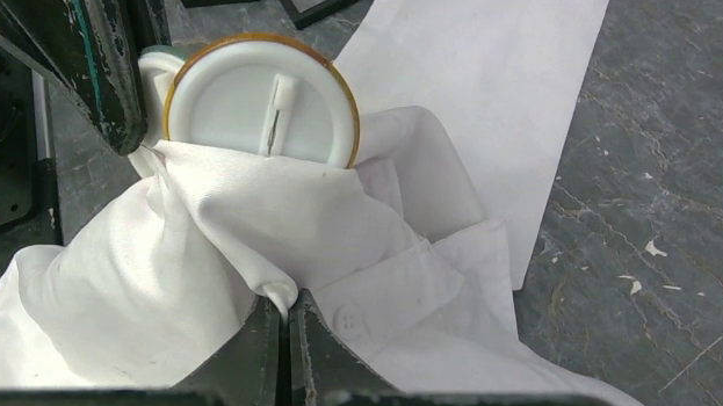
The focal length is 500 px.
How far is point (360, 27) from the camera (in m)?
0.379
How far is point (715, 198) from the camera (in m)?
0.279
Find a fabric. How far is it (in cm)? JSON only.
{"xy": [470, 43], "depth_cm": 35.3}
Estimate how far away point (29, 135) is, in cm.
39.9
